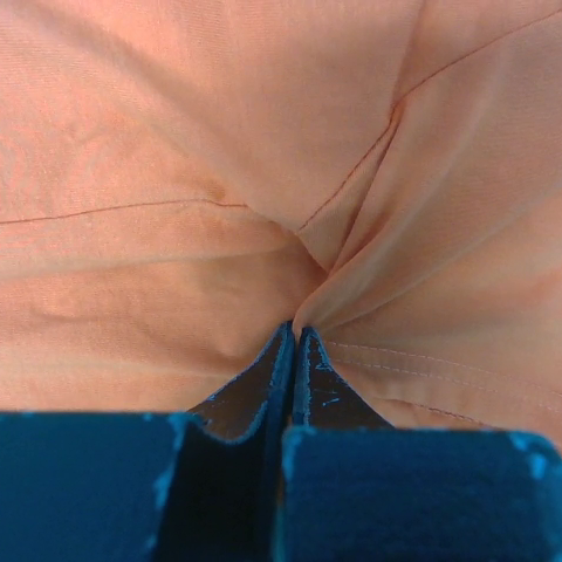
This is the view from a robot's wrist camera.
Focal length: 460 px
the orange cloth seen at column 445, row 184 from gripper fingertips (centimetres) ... 7
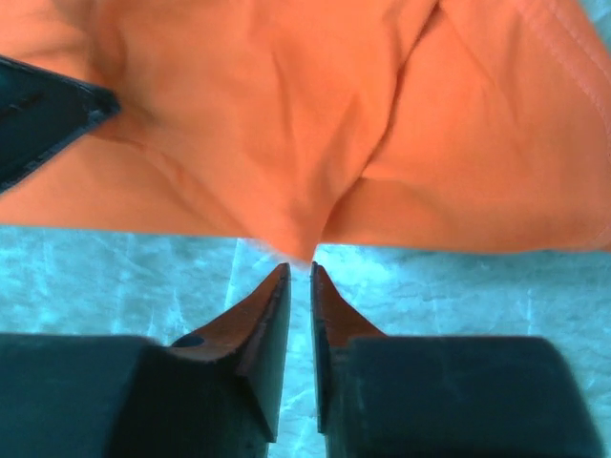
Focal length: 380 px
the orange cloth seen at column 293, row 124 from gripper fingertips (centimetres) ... 7
